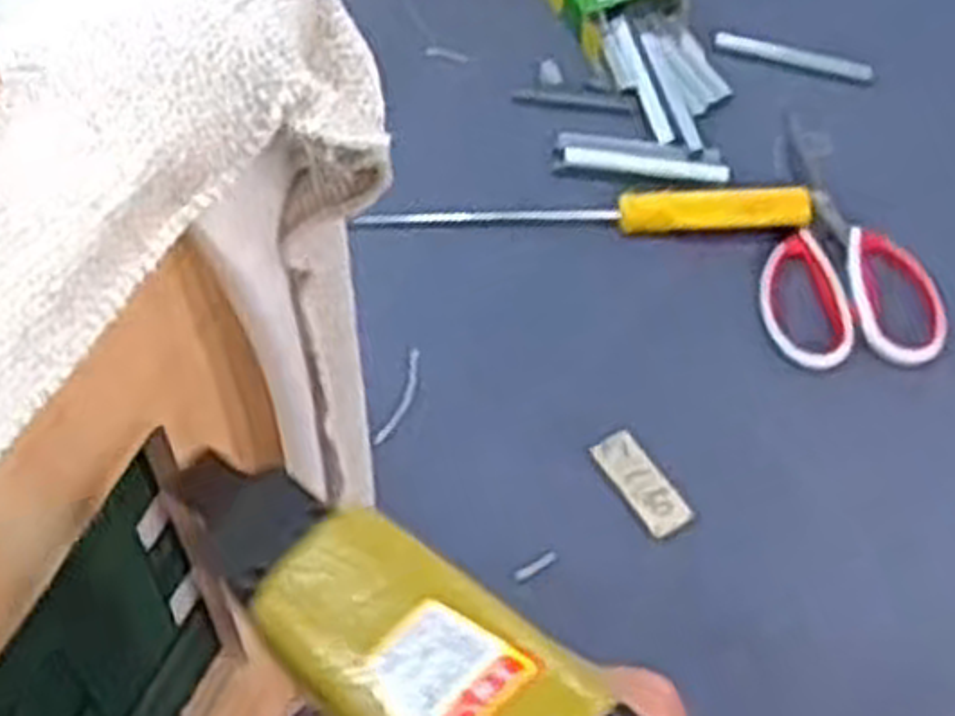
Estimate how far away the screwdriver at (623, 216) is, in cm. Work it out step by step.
Opposite edges: (356, 222), (814, 207)
Physical size across the view ≈ 28.1 cm
Size in pixels = √((814 - 356)² + (222 - 207)²) = 458 px
Focal length ≈ 1410 px
Depth = focal length · physical size / size in pixels = 1410 · 28.1 / 458 = 86.5 cm
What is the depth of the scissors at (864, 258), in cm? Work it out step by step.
Opposite edges: (782, 141), (948, 334)
Physical size across the view ≈ 15.5 cm
Size in pixels = √((948 - 782)² + (334 - 141)²) = 255 px
Depth = focal length · physical size / size in pixels = 1410 · 15.5 / 255 = 85.7 cm
